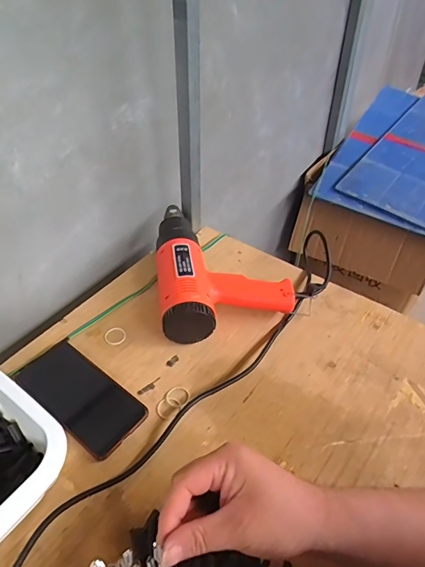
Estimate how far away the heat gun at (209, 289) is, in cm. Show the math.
Opposite edges: (157, 285), (293, 285)
Physical size ≈ 21.1 cm
Apparent size = 293 - 157 = 136 px
Focal length ≈ 410 px
Depth = focal length · physical size / apparent size = 410 · 21.1 / 136 = 63.6 cm
